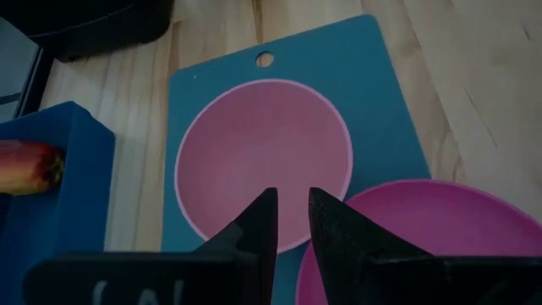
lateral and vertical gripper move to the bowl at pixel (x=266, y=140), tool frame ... 1.8 cm to the left / 2.8 cm down
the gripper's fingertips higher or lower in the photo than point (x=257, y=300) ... higher
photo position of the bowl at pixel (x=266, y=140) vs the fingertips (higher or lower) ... higher
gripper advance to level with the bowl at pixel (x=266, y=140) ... 18.1 cm
